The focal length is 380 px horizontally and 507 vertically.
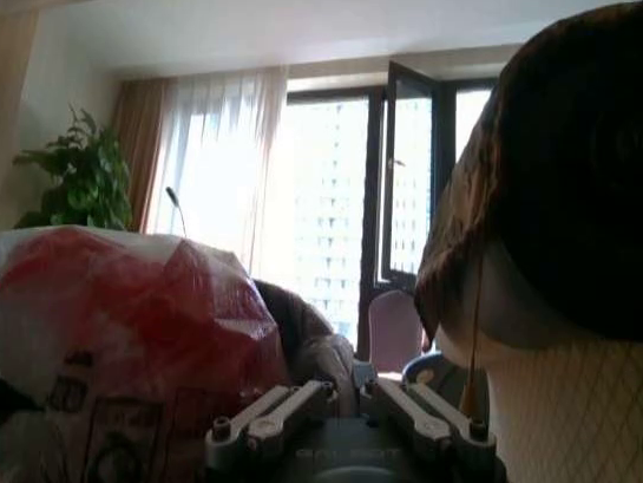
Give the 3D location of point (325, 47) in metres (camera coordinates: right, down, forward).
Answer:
(0.024, -1.137, 3.014)

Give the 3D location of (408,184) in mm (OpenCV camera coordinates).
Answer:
(685, -335, 3041)

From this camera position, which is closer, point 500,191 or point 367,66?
point 500,191

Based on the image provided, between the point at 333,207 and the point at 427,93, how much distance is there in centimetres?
105.8

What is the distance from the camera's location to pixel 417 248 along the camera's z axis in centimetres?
291.6

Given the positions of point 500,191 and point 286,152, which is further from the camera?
point 286,152

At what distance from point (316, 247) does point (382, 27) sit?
1350 millimetres

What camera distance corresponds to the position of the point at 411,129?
3166mm

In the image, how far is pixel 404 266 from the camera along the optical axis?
296.9 centimetres

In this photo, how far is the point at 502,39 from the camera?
9.104 feet

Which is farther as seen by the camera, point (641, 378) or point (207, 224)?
point (207, 224)

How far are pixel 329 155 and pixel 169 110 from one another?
1549 mm

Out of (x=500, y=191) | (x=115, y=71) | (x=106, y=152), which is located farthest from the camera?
(x=115, y=71)

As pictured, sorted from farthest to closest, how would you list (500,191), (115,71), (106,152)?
(115,71) → (106,152) → (500,191)

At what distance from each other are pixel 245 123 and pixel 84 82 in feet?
4.55

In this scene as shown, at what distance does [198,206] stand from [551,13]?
2.82 m

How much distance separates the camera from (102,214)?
2.69m

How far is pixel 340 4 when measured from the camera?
2.60 metres

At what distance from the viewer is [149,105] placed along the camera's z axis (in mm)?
3516

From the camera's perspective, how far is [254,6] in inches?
105.33

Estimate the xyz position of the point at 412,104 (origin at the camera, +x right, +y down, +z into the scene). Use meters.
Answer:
(0.742, -0.843, 3.168)

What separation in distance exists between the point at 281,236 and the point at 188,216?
0.83 metres

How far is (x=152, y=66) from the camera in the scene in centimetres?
341.6
